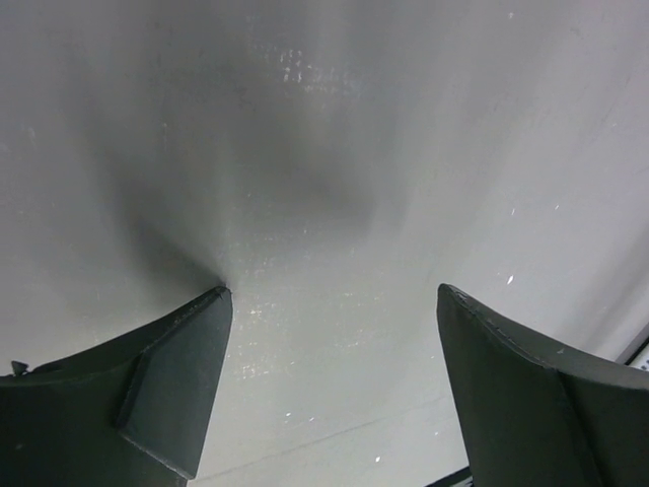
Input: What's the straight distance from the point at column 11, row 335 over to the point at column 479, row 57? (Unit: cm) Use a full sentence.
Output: As the crow flies, the point at column 11, row 335 to the point at column 479, row 57 is 18.0 cm.
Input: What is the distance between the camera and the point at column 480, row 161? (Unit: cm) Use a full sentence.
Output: The camera sees the point at column 480, row 161 at a depth of 17.1 cm.
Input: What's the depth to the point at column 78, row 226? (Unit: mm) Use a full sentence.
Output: Along the camera's viewing axis, the point at column 78, row 226 is 112 mm out.
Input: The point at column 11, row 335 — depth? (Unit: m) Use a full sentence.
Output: Relative to the camera, the point at column 11, row 335 sits at a depth of 0.122 m.
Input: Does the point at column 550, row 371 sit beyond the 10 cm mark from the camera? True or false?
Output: False.
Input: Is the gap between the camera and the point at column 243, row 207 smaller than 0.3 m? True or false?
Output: True.
